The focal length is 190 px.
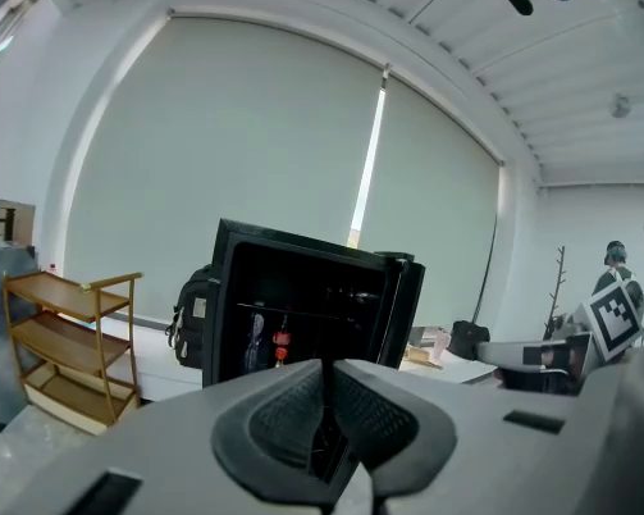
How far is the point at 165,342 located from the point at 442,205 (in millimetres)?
2172

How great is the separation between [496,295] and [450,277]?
78.2cm

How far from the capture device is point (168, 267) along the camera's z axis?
2.944ft

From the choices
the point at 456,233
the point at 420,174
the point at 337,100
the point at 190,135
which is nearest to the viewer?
the point at 190,135

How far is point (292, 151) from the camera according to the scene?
1.052 m

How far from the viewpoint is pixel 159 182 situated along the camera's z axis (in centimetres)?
83.0

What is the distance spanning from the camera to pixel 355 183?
47.29 inches

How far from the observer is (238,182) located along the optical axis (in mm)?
975

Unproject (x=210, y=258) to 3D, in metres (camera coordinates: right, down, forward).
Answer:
(-0.605, -0.002, 0.974)

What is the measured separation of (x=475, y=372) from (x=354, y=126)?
2446 mm

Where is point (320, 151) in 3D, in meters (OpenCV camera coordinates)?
(-0.011, -0.645, 1.106)

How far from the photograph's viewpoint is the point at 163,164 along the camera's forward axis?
0.824m

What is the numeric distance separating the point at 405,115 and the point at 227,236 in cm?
167.0

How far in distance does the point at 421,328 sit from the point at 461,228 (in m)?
0.999

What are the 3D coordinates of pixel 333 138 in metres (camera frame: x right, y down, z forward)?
(0.068, -0.751, 1.124)

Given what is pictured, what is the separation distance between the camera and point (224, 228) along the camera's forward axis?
0.320 m

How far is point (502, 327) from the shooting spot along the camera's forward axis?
5.268 feet

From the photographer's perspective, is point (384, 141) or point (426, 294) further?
point (426, 294)

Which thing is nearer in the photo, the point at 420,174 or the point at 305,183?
the point at 305,183

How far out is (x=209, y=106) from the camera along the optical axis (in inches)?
34.09

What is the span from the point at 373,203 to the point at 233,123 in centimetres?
97.3

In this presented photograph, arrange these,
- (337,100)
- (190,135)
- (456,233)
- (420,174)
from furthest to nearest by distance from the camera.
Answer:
(456,233) > (420,174) > (337,100) > (190,135)
